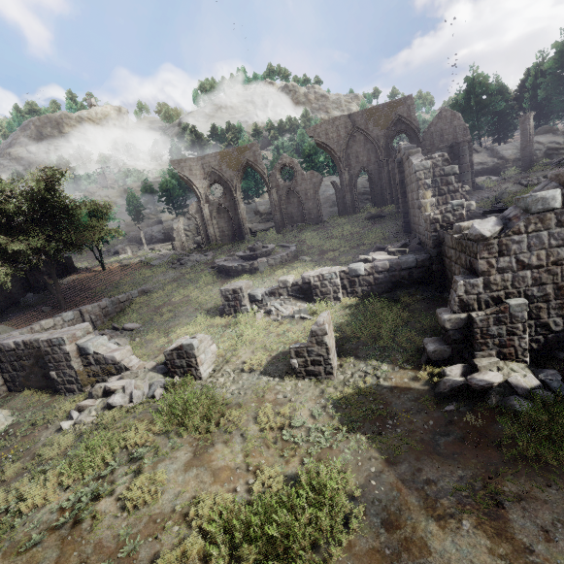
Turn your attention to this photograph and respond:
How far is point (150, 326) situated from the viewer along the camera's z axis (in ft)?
56.7

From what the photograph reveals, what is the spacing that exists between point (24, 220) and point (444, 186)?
84.8ft

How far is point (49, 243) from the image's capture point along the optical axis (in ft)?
74.1

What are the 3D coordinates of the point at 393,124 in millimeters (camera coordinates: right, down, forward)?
(10970, -15353, 30641)

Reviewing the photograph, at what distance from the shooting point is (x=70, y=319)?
17.6 meters

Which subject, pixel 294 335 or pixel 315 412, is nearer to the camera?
pixel 315 412

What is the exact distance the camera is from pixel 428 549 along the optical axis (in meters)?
4.99

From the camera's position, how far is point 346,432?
7802mm

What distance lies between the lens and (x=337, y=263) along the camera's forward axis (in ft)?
64.1

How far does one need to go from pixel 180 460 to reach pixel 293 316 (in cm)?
760

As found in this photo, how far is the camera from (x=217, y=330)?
14.4m

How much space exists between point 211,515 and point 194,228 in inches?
1973

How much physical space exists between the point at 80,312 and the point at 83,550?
49.9ft

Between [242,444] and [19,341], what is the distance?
37.4 feet

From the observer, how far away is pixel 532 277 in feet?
26.2

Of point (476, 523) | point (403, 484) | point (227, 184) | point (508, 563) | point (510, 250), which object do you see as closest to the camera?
point (508, 563)

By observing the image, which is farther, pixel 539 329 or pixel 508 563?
pixel 539 329

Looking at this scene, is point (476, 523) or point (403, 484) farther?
point (403, 484)

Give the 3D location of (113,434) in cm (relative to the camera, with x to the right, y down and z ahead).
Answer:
(-442, 401, 817)

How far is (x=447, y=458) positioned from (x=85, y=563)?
724cm

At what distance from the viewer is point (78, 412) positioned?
427 inches

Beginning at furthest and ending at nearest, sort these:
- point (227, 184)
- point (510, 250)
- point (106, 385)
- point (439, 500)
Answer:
1. point (227, 184)
2. point (106, 385)
3. point (510, 250)
4. point (439, 500)

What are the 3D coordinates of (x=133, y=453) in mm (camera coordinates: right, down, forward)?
(-3623, 4211, 7575)
